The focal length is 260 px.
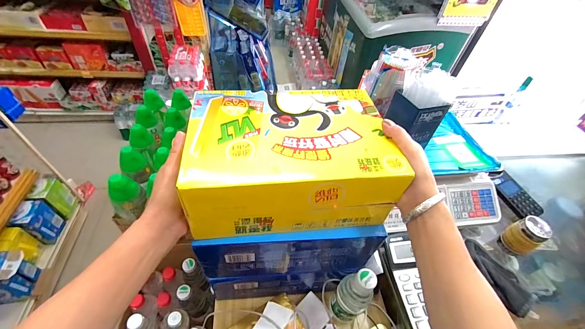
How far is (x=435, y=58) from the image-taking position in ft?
5.651

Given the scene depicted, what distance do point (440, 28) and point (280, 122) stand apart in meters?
1.701

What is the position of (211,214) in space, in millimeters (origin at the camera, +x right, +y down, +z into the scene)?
(-96, 60, 309)

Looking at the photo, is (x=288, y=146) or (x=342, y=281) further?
(x=342, y=281)

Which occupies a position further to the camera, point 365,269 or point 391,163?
point 365,269

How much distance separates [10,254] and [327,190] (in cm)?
134.9

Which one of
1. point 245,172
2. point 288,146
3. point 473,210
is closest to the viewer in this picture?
point 245,172

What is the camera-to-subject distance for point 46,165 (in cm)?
123.1

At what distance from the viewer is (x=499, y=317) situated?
26.0 centimetres

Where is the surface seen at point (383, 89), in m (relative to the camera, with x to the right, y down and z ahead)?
(0.187, -0.154, 0.532)

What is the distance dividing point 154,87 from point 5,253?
103.6 cm

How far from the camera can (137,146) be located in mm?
613

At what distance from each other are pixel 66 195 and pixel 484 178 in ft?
5.646

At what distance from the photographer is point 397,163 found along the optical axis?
12.29 inches

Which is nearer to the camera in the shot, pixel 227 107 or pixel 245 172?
pixel 245 172

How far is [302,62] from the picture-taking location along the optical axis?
88.47 inches

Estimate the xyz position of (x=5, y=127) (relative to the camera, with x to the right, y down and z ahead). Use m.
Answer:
(-1.142, -0.147, 1.033)

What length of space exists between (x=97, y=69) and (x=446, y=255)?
84.52 inches

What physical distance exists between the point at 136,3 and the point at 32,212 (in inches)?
44.41

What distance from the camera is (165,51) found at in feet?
5.337

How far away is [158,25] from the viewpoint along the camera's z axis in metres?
1.490

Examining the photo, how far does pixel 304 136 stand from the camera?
33.4 centimetres

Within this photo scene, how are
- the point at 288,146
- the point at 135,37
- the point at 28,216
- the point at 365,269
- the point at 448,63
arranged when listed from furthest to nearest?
the point at 448,63 > the point at 135,37 > the point at 28,216 > the point at 365,269 > the point at 288,146
